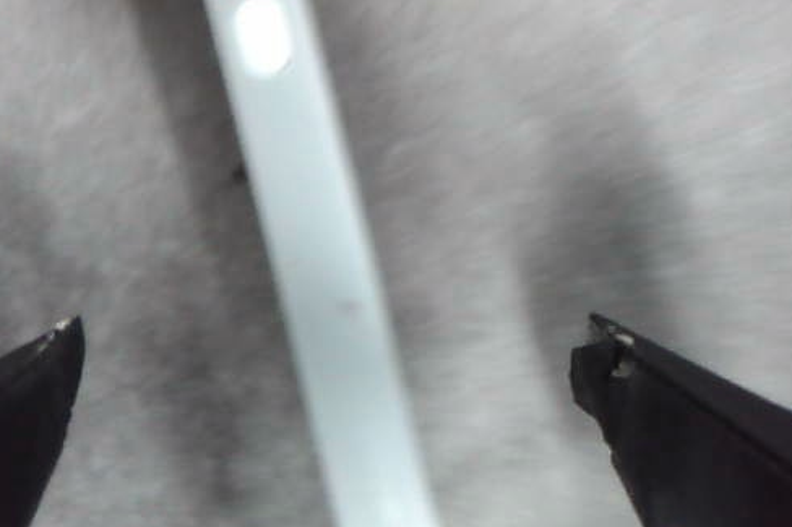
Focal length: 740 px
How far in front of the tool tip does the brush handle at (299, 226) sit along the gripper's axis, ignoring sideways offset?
3.3 centimeters.
